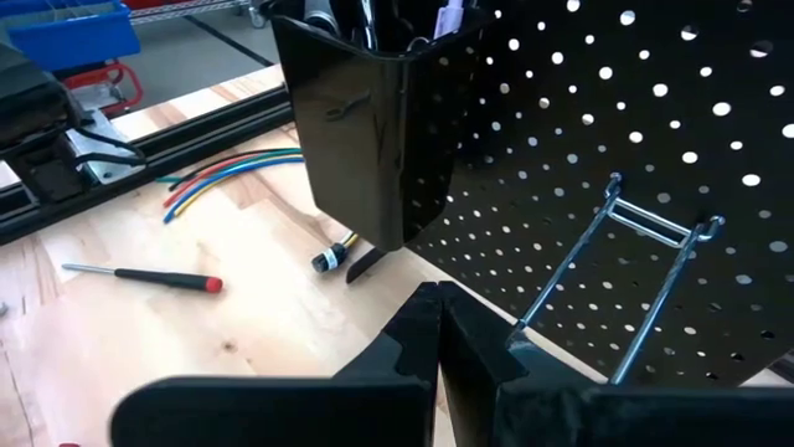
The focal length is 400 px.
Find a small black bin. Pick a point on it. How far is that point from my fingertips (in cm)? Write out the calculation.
Where the fingertips would meet: at (437, 294), depth ~ 10.9 cm
Small black bin: at (379, 99), depth ~ 18.0 cm
Forward = object depth - fingertip depth = 18.0 - 10.9 = 7.1 cm
Right of the fingertips ~ -1.9 cm
Down from the fingertips ~ -7.5 cm
Total distance = sqrt(forward**2 + right**2 + down**2) = sqrt(7.1**2 + (-1.9)**2 + (-7.5)**2) = 10.5 cm
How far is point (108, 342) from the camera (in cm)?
34.6
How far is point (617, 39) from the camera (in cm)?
18.3
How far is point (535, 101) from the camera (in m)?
0.226
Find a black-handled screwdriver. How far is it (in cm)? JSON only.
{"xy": [202, 283], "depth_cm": 37.6}
